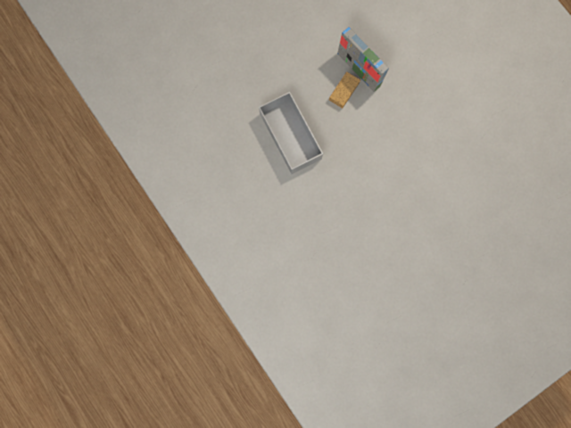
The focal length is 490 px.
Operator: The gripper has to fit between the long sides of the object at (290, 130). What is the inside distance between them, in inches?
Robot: 2.3
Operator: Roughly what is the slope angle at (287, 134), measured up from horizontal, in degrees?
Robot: 0
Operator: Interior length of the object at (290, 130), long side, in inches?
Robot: 4.8
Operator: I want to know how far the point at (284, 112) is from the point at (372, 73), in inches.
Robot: 6.6
